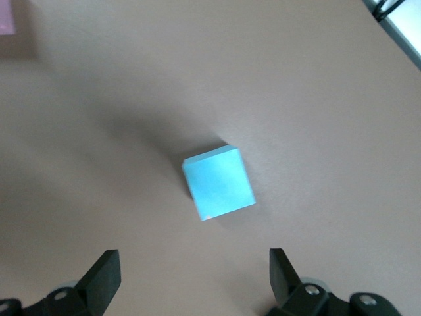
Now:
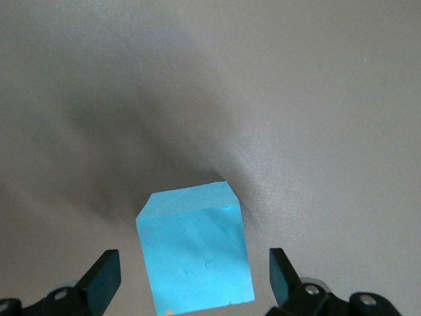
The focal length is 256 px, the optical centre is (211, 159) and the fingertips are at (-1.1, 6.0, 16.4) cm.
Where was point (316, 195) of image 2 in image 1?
[288, 145]
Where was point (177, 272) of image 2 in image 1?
[209, 193]
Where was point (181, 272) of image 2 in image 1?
[211, 193]
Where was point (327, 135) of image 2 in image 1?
[289, 106]
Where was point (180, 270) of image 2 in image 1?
[210, 192]
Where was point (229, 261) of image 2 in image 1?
[238, 183]
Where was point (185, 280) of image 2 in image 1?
[214, 197]
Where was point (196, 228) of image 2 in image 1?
[217, 167]
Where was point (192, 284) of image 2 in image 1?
[218, 199]
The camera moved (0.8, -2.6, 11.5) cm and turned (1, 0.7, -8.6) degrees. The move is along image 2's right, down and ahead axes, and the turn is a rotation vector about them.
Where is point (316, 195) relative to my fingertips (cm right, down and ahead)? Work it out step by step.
In image 1: (288, 145)
Lens distortion: small
Without the rotation = (288, 145) rotated by (-1, -0.7, 8.6) degrees = (285, 161)
Disparity in y = 161 - 195 = -34 px
Pixels from centre = 161 - 159 = 2 px
Depth = (focal length · move down - pixels from centre · move ahead) / disparity = (256 · (-2.6) - 2 · 11.5) / (-34) = (-665.6 - 23) / (-34) = -688.6 / (-34) = 20.3 cm
Right of the camera = (x - centre x) · depth / focal length = (316 - 211) · 20.3 / 256 = 8.3 cm
Down from the camera = (y - centre y) · depth / focal length = (195 - 159) · 20.3 / 256 = 2.9 cm
From the fingertips = (right, down, depth) - fingertips = (8.3, 2.9, 20.3) - (-1.1, 6.0, 16.4) = (9.4, -3.1, 3.9) cm
Between the fingers? no
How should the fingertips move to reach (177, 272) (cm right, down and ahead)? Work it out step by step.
In image 1: (209, 193)
Lens distortion: small
Without the rotation = (209, 193) rotated by (-1, -0.7, 8.6) degrees = (200, 197)
Disparity in y = 197 - 272 = -75 px
Pixels from centre = 197 - 159 = 38 px
Depth = (focal length · move down - pixels from centre · move ahead) / disparity = (256 · (-2.6) - 38 · 11.5) / (-75) = (-665.6 - 437) / (-75) = -1102.6 / (-75) = 14.7 cm
Right of the camera = (x - centre x) · depth / focal length = (177 - 211) · 14.7 / 256 = -2.0 cm
Down from the camera = (y - centre y) · depth / focal length = (272 - 159) · 14.7 / 256 = 6.5 cm
From the fingertips = (right, down, depth) - fingertips = (-2.0, 6.5, 14.7) - (-1.1, 6.0, 16.4) = (-0.9, 0.5, -1.7) cm
Between the fingers? yes
